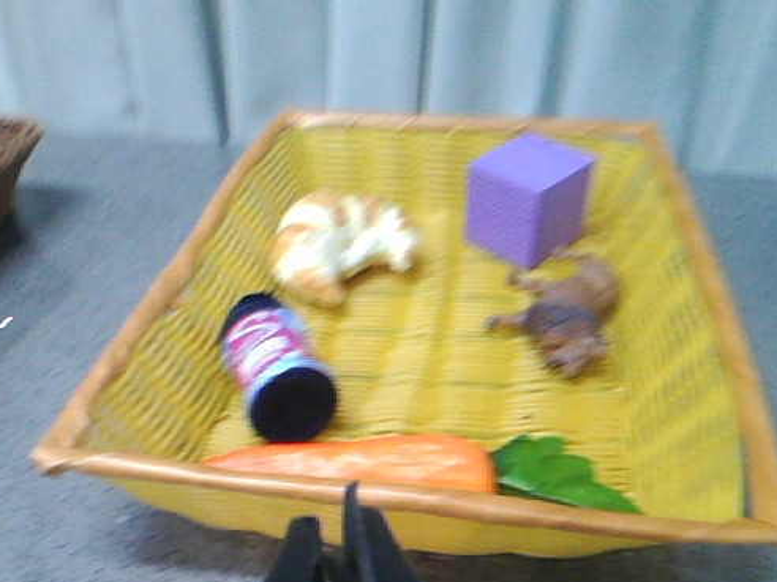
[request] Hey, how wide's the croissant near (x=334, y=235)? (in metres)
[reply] 0.060 metres
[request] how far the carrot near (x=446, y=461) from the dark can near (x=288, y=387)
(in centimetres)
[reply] 8.7 centimetres
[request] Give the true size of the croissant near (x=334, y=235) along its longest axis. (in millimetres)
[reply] 97 millimetres
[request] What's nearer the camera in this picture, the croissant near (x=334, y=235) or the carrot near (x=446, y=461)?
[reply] the carrot
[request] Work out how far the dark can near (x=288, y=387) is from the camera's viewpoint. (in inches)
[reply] 14.7 inches
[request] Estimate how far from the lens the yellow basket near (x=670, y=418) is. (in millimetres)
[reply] 370 millimetres
